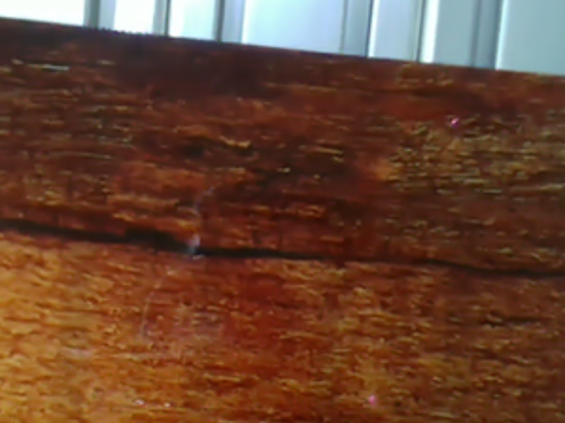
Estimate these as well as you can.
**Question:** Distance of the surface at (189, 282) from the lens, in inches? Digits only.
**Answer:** 10.5

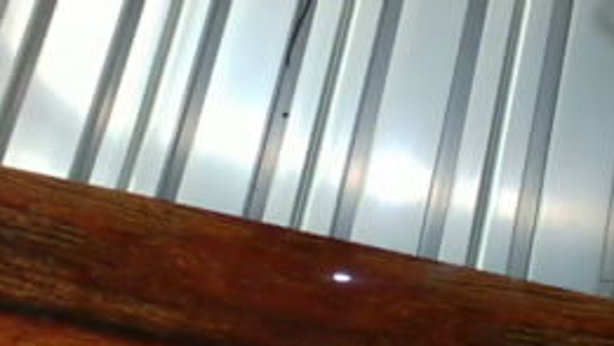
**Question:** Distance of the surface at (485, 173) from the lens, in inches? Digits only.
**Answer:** 18.8

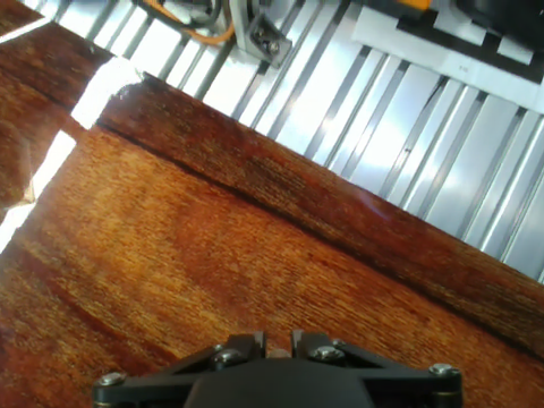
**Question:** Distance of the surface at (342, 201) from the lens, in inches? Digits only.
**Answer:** 18.7

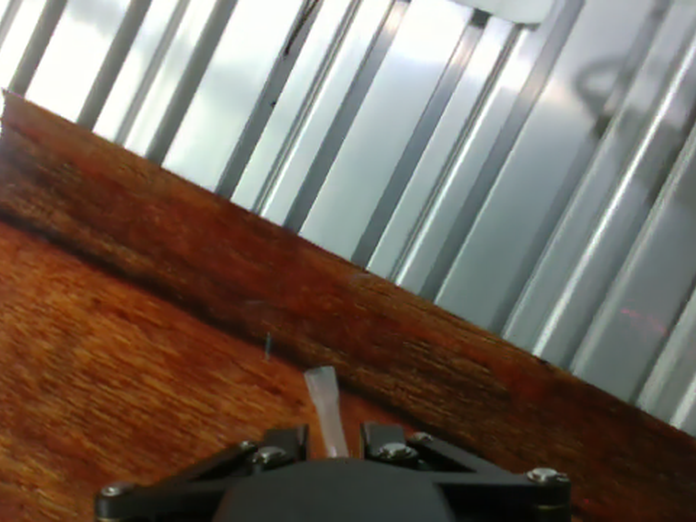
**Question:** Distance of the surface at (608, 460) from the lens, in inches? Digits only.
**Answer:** 13.5

